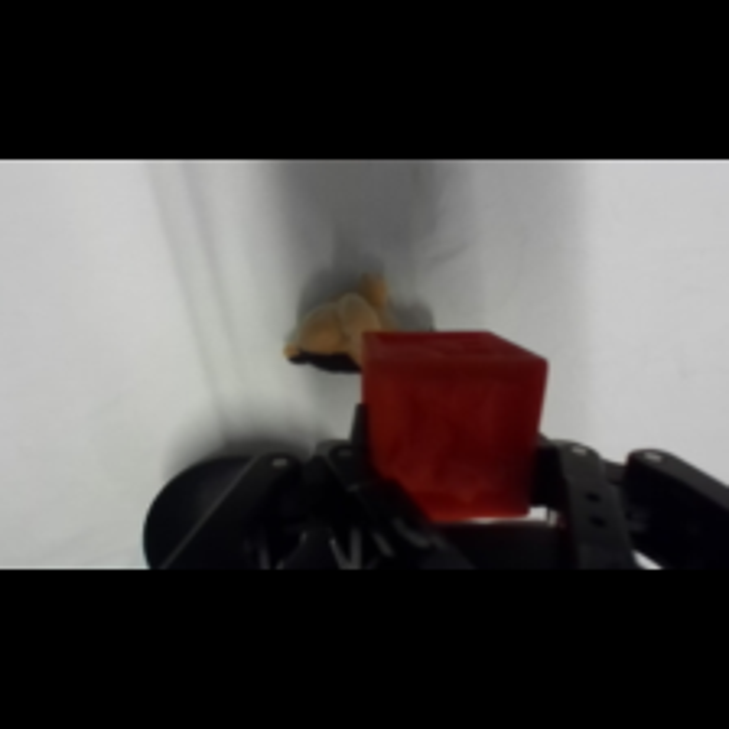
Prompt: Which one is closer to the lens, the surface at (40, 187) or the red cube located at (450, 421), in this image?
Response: The closer one is the red cube located at (450, 421).

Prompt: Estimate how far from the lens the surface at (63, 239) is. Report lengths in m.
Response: Close to 0.307 m.

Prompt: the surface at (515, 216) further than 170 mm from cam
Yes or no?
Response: Yes

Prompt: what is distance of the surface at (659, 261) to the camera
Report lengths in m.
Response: Close to 0.330 m.

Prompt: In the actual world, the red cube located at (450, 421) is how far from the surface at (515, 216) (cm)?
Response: Estimated: 25.9 cm.

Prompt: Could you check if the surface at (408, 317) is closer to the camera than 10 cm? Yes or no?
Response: No

